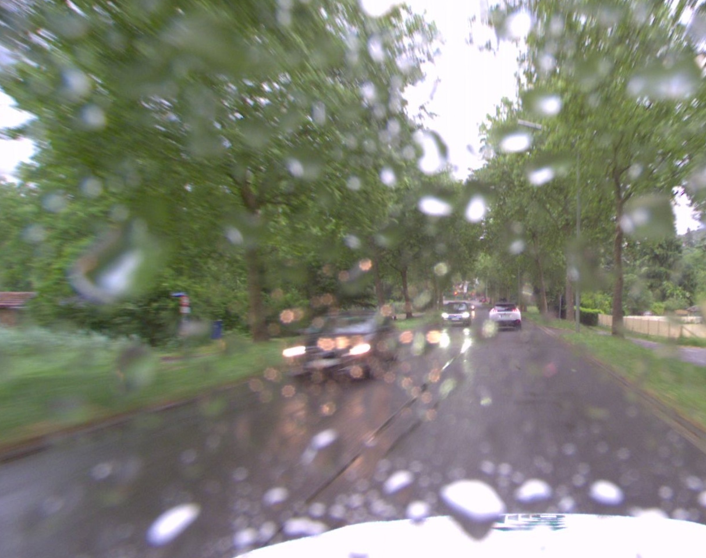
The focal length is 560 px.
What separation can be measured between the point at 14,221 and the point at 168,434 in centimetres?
3352

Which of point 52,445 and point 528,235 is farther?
point 528,235

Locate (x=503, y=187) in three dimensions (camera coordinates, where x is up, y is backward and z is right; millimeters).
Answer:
(6537, -39246, 10858)

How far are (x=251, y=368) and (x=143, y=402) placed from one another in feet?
13.7

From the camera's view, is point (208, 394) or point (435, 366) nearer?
point (208, 394)

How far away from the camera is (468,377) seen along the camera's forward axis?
11322mm

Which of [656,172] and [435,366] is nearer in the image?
[435,366]

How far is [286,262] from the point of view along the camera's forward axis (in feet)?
171

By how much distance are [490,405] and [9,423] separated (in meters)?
5.75

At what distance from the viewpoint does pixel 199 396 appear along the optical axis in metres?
10.8

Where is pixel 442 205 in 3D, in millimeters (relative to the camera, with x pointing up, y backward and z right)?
(5206, -40668, 6700)

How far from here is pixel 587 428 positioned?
6323mm

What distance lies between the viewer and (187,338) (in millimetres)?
36275

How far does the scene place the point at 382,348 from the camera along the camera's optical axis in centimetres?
1277

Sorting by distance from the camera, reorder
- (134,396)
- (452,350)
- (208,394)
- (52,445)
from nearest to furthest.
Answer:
(52,445) → (134,396) → (208,394) → (452,350)

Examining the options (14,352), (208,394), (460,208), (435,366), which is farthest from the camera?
(460,208)

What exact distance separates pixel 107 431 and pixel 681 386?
27.6 ft

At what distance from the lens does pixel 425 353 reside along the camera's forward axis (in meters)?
17.4

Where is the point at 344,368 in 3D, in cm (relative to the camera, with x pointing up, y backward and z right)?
(-186, -1232, -4)

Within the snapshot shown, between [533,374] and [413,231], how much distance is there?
101 feet

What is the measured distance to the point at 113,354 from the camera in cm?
2734

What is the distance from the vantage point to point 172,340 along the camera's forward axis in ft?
118

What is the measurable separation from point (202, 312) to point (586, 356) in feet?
88.0
